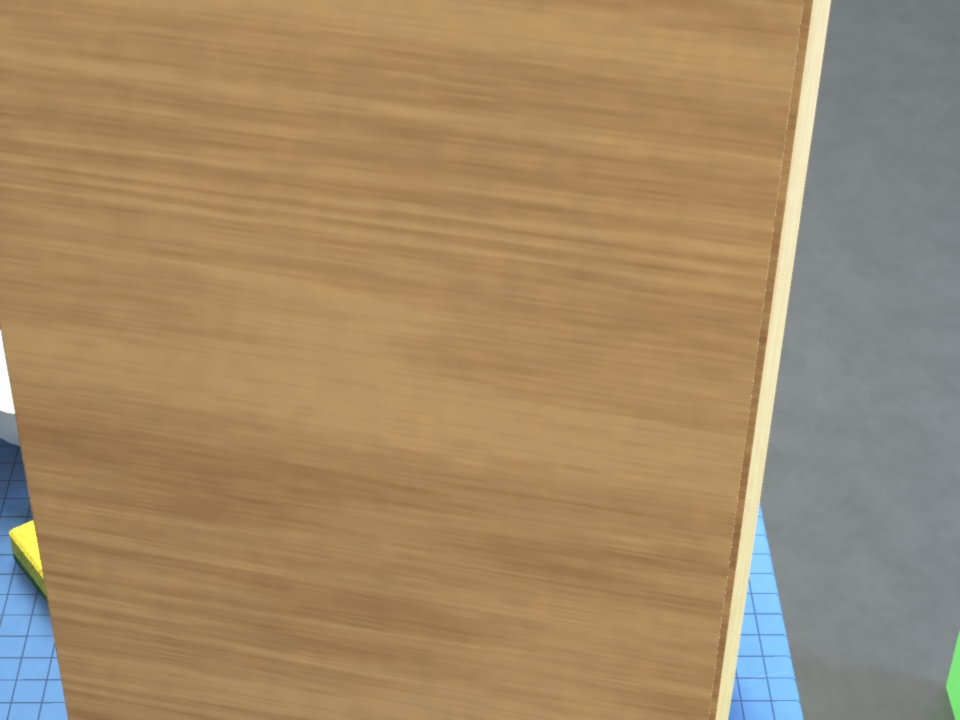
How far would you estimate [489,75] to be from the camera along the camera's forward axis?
0.556m

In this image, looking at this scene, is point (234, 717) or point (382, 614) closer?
point (382, 614)

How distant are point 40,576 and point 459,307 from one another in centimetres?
63.3

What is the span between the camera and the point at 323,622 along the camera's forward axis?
2.344 ft

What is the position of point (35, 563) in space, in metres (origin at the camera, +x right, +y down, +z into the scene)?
(-0.275, 0.126, 1.171)

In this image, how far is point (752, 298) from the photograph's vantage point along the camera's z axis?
58.3 cm

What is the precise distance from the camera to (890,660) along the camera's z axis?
6.825ft

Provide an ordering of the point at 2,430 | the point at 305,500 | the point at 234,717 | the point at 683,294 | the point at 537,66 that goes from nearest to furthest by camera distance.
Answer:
the point at 537,66 < the point at 683,294 < the point at 305,500 < the point at 234,717 < the point at 2,430

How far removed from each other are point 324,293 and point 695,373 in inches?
4.86

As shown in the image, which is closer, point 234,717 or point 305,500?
point 305,500

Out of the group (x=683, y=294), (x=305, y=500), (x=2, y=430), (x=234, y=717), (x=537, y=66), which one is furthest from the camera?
(x=2, y=430)

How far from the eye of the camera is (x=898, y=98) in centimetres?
306.0

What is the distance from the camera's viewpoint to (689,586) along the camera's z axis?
2.169 ft

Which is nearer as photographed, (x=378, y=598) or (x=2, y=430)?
(x=378, y=598)

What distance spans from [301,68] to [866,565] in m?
1.736

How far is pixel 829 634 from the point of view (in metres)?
2.110

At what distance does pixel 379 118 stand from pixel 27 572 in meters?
0.699

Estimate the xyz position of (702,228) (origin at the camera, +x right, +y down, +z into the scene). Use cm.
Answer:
(6.7, -4.0, 57.2)

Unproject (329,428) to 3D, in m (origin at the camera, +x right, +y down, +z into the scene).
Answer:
(-0.052, 0.024, 0.655)

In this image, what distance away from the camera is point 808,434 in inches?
93.91

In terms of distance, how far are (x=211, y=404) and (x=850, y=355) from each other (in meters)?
1.947

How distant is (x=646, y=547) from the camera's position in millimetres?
655

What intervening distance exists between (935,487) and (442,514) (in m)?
1.741
